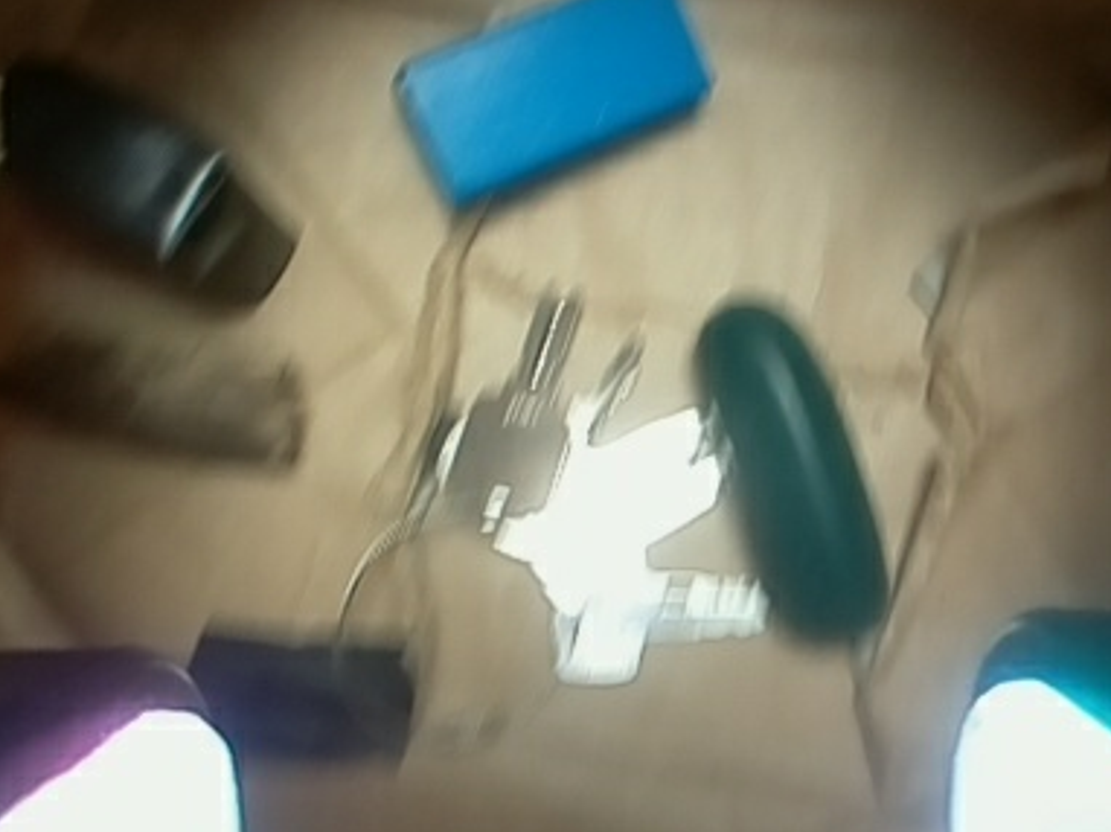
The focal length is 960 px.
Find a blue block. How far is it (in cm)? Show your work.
Location: (513, 103)
Opposite edges: (419, 142), (691, 32)
Size in the image = sqrt((691 - 419)^2 + (142 - 32)^2) = 293 px
Actual size ≈ 6.2 cm
Distance = focal length * actual size / size in the image = 960 * 6.2 / 293 = 20.3 cm
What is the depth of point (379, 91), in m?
0.215
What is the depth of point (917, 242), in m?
0.211
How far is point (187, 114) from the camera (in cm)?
21.2
